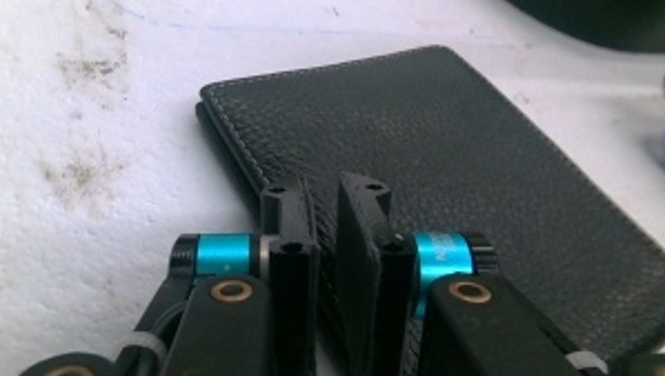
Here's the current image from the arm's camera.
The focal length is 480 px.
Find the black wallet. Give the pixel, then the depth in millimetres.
(461,181), 134 mm
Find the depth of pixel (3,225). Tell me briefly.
Looks like 99 mm.
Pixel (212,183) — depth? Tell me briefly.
About 126 mm.
